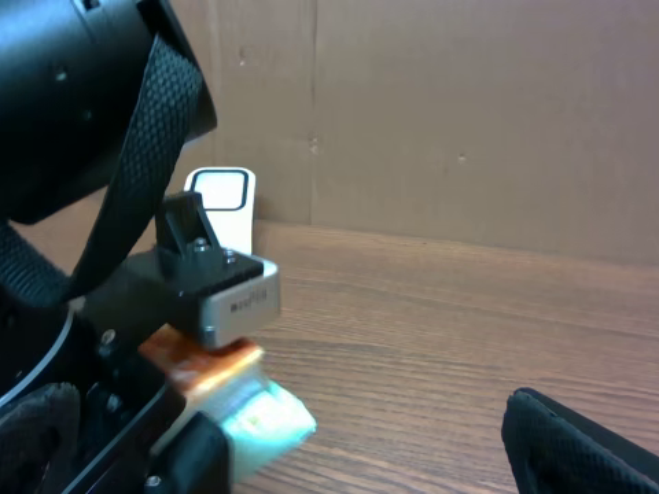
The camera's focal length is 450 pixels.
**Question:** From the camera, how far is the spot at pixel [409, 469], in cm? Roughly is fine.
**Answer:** 29

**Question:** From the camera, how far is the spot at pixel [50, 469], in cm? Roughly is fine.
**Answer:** 8

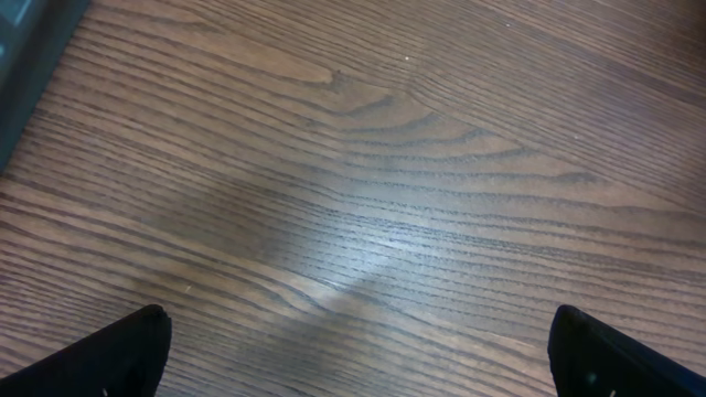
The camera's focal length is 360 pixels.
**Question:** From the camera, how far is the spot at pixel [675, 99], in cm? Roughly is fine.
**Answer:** 26

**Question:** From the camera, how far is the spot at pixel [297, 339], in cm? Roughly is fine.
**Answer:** 19

